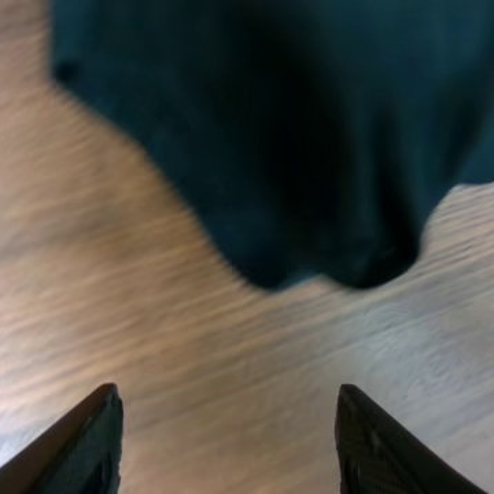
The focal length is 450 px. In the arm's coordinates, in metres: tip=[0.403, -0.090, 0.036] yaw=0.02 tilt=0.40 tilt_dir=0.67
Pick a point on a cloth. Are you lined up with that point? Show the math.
Cloth: pixel (312, 110)
Where the gripper would land: (180, 322)
Offset right in the picture: about 0.040 m
Offset up in the picture: about 0.065 m
Picture right, in the arm's axes = (cos(yaw), sin(yaw)) = (cos(0.02), sin(0.02)) = (1.000, 0.020)
Picture up, in the arm's axes = (-sin(yaw), cos(yaw)) = (-0.020, 1.000)
Move = offset right * picture right + offset up * picture up = 0.040 * (1.000, 0.020) + 0.065 * (-0.020, 1.000) = (0.039, 0.066) m
Target = tip + move = (0.403, -0.090) + (0.039, 0.066) = (0.442, -0.024) m
Distance to move = sqrt(0.039^2 + 0.066^2) = 0.077 m
Lined up (within 0.02 m)? 0.077 >= 0.02, so no
